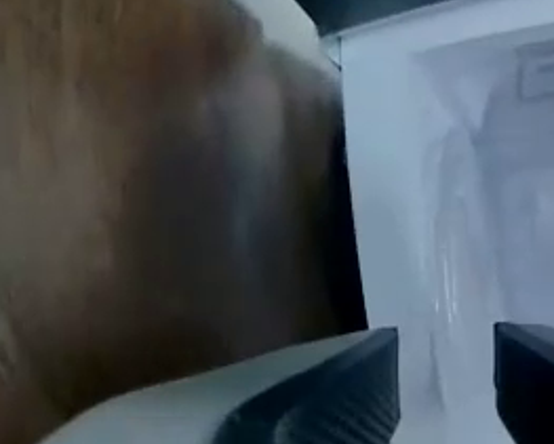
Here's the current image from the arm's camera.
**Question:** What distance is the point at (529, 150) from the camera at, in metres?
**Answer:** roughly 0.250 m

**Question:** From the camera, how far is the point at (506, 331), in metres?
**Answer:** roughly 0.077 m

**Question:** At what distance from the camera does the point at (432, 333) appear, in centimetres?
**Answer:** roughly 12.4 cm

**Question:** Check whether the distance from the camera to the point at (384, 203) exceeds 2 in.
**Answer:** yes

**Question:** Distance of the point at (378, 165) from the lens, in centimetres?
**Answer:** roughly 13.5 cm

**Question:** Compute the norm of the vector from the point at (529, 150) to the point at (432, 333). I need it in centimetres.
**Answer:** roughly 26.0 cm

